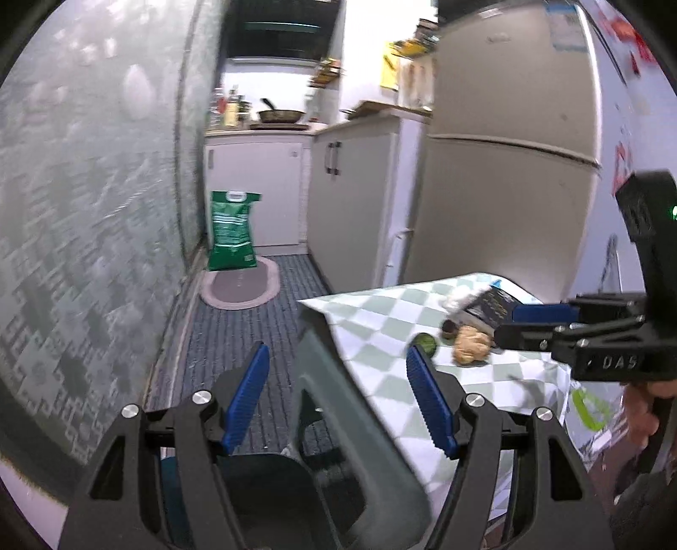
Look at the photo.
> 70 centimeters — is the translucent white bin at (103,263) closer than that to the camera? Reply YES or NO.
This image doesn't seem to have a translucent white bin in it.
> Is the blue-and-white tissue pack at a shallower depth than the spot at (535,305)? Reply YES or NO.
I don't see the blue-and-white tissue pack anywhere in the frame.
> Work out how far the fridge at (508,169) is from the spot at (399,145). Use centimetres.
30 centimeters.
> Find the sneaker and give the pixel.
I don't see a sneaker.
